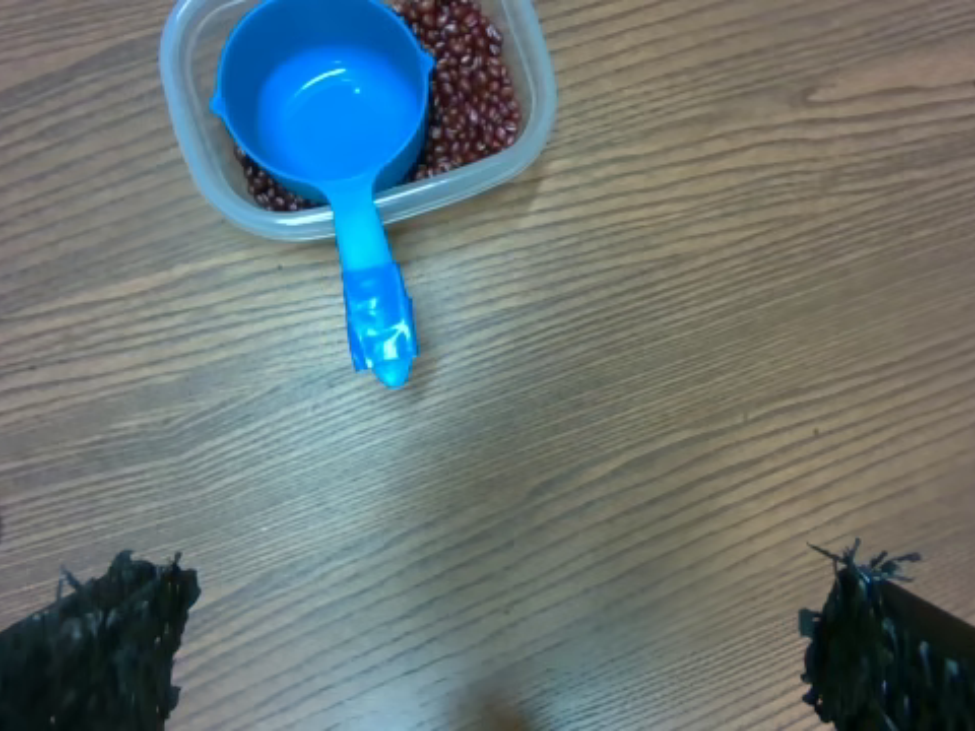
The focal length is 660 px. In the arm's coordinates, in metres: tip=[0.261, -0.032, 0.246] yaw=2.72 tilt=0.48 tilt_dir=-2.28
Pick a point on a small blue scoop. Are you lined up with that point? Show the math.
Small blue scoop: pixel (326, 63)
Spot straight below the gripper: (437, 442)
Gap right in the picture ≈ -0.058 m
Gap up in the picture ≈ 0.186 m
Picture right, in the arm's axes = (cos(yaw), sin(yaw)) = (cos(2.72), sin(2.72)) = (-0.912, 0.409)
Picture up, in the arm's axes = (-sin(yaw), cos(yaw)) = (-0.409, -0.912)
Move = gap right × picture right + gap up × picture up = -0.058 × (-0.912, 0.409) + 0.186 × (-0.409, -0.912) = (-0.023, -0.193) m
Target = tip + move = (0.261, -0.032) + (-0.023, -0.193) = (0.238, -0.225) m
Length of the move = √((-0.023)² + (-0.193)²) = 0.194 m
Lined up (within 0.02 m)? 0.194 ≥ 0.02, so no
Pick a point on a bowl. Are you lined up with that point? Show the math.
Bowl: pixel (204, 135)
Spot straight below the gripper: (437, 442)
Gap right in the picture ≈ -0.102 m
Gap up in the picture ≈ 0.135 m
Picture right, in the arm's axes = (cos(yaw), sin(yaw)) = (cos(2.72), sin(2.72)) = (-0.912, 0.409)
Picture up, in the arm's axes = (-sin(yaw), cos(yaw)) = (-0.409, -0.912)
Move = gap right × picture right + gap up × picture up = -0.102 × (-0.912, 0.409) + 0.135 × (-0.409, -0.912) = (0.038, -0.165) m
Target = tip + move = (0.261, -0.032) + (0.038, -0.165) = (0.299, -0.197) m
Length of the move = √(0.038² + (-0.165)²) = 0.169 m
Lined up (within 0.02 m)? 0.169 ≥ 0.02, so no
